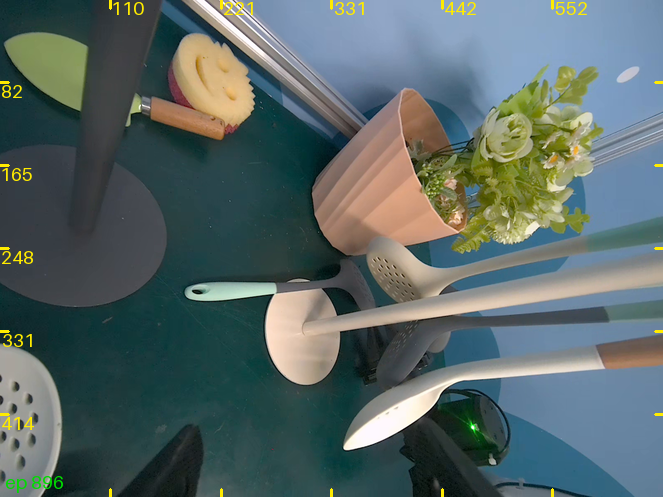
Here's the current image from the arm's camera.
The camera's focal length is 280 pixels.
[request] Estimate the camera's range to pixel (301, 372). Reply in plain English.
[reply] Looking through the camera, pixel (301, 372) is about 14.1 inches away.
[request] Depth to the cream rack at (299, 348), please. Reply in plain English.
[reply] From the lens, the cream rack at (299, 348) is about 14.4 inches away.
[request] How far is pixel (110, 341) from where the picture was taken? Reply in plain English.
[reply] From the lens, pixel (110, 341) is about 8.7 inches away.
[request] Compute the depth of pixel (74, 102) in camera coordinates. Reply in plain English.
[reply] From where the picture was taken, pixel (74, 102) is about 9.9 inches away.
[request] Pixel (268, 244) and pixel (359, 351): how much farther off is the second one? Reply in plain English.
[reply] Relative to the camera, pixel (359, 351) is deeper than pixel (268, 244) by 3.2 inches.
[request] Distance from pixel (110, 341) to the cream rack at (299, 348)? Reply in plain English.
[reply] A string stretched from the cream rack at (299, 348) to pixel (110, 341) would measure 8.4 inches.
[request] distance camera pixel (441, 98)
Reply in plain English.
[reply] The range from the camera to pixel (441, 98) is 19.8 inches.
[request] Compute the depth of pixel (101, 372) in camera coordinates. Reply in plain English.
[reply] Pixel (101, 372) has a depth from the camera of 8.3 inches.
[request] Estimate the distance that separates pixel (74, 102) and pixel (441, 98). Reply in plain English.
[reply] Between pixel (74, 102) and pixel (441, 98), the distance is 19.8 inches.
